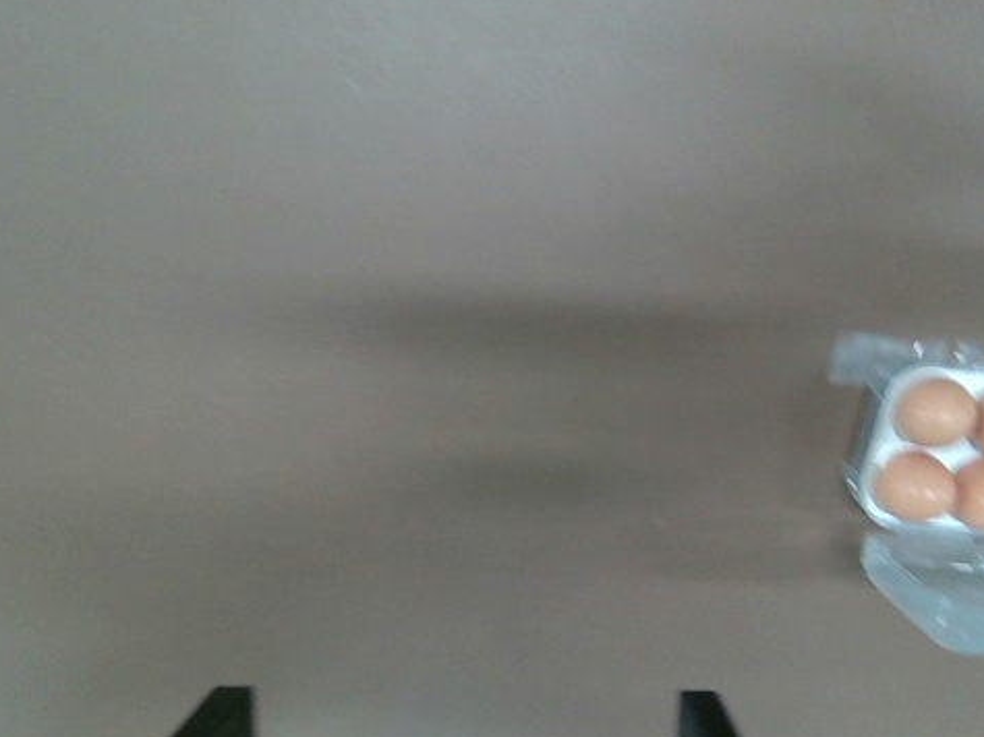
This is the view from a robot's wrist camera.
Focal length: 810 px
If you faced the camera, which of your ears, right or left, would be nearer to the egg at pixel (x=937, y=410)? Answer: left
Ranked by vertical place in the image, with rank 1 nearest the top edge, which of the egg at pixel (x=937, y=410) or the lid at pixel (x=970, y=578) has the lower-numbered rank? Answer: the egg
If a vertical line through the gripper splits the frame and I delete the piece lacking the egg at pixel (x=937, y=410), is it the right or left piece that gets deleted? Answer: left
